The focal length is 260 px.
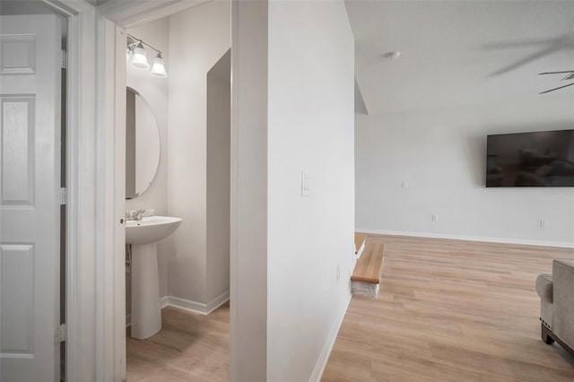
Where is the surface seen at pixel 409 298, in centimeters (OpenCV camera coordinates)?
(124, 108, 259)

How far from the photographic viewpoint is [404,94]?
4.50 metres

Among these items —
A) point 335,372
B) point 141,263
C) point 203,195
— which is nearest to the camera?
point 335,372

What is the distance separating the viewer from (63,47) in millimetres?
1299

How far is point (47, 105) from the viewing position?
1243 mm

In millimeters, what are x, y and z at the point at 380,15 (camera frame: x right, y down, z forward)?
(827, -1546, 2256)

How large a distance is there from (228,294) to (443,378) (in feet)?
5.83

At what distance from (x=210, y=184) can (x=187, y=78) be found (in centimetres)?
96

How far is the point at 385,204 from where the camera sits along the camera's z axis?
5941 millimetres

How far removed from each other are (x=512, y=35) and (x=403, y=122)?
3190 millimetres

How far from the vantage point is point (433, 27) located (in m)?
2.43

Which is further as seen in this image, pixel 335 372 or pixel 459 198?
pixel 459 198

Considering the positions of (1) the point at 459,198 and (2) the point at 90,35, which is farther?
(1) the point at 459,198

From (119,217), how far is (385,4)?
2506 mm

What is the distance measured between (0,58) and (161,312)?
1.99m

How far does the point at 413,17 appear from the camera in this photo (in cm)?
228

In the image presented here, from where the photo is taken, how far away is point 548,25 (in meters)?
2.41

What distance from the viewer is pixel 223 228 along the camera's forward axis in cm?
243

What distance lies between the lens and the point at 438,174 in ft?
18.0

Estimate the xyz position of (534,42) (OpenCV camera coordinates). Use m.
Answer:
(2.65, -1.59, 2.74)

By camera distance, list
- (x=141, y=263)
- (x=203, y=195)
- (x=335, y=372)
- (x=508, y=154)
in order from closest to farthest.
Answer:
1. (x=335, y=372)
2. (x=141, y=263)
3. (x=203, y=195)
4. (x=508, y=154)

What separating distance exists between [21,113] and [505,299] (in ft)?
13.2
